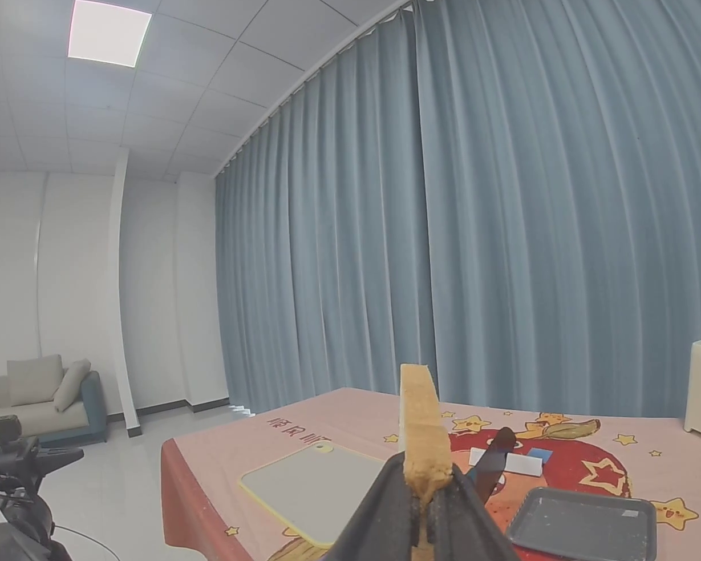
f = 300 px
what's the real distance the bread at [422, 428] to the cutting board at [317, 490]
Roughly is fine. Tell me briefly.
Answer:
Straight-line distance, the bread at [422, 428] to the cutting board at [317, 490]: 0.40 meters.
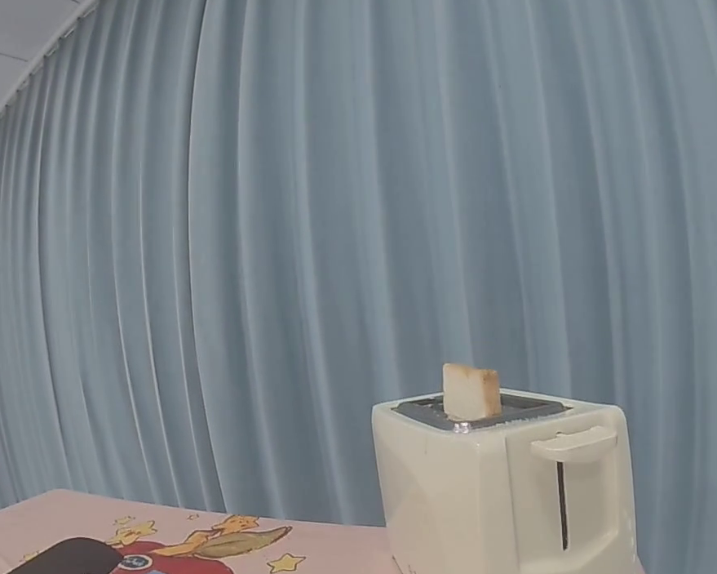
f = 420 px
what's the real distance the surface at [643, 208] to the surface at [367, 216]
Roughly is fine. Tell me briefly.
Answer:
Straight-line distance, the surface at [643, 208] to the surface at [367, 216]: 0.62 meters.
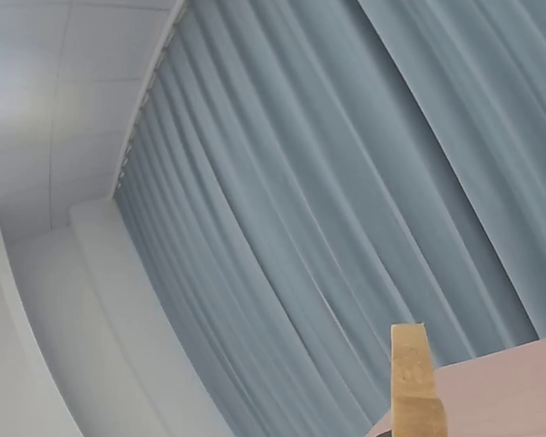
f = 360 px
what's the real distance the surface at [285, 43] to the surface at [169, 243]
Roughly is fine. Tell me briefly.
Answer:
Straight-line distance, the surface at [285, 43] to the surface at [169, 243]: 1.87 meters.
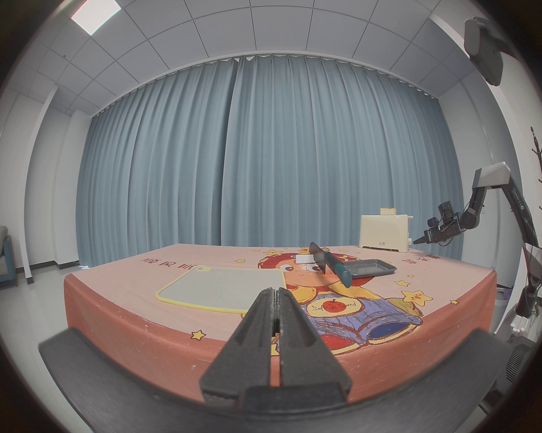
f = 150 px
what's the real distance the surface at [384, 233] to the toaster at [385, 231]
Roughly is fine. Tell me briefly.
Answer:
Straight-line distance, the surface at [384, 233] to the toaster at [385, 231]: 0.01 meters.
